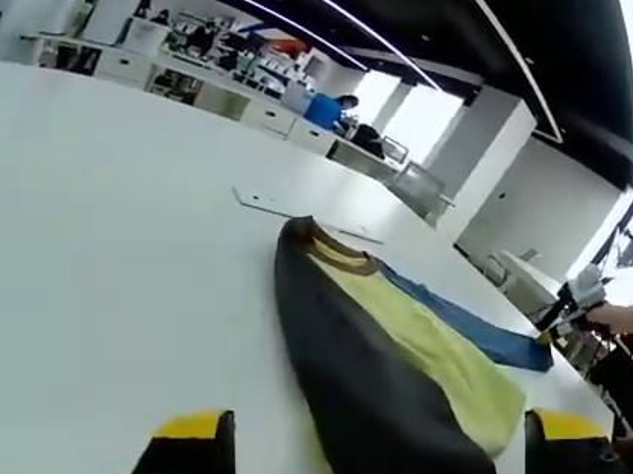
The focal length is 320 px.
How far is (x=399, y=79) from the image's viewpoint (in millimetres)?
6129

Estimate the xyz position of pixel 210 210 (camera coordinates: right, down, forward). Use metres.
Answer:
(-0.129, -0.034, 0.372)

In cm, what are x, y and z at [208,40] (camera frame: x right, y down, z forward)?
(-213.9, -363.1, 487.4)

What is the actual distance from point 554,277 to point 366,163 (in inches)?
129.52

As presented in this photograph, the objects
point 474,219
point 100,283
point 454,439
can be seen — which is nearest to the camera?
point 454,439

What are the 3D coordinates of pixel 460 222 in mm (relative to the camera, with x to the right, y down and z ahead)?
(2079, -248, 4336)

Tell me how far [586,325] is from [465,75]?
16.981ft

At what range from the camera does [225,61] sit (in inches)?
202.81

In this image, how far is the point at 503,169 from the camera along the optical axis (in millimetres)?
4104

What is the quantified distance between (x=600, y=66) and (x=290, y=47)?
5.677 m

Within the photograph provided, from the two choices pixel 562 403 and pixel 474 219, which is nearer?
pixel 562 403

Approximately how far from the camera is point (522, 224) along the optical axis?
4.216m

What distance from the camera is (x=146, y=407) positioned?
137mm

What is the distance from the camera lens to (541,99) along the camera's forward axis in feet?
10.428

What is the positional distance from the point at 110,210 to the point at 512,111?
4.688 metres

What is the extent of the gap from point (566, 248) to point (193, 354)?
16.549 feet

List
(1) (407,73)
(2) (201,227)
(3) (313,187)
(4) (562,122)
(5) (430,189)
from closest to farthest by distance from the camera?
(2) (201,227) < (3) (313,187) < (5) (430,189) < (4) (562,122) < (1) (407,73)

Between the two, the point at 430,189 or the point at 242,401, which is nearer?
the point at 242,401

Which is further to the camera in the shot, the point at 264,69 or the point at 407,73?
the point at 407,73

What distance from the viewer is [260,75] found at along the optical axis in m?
5.214

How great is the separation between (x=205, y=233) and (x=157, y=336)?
15.5 centimetres

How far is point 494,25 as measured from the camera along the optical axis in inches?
93.19

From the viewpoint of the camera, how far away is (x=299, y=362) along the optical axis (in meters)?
0.215
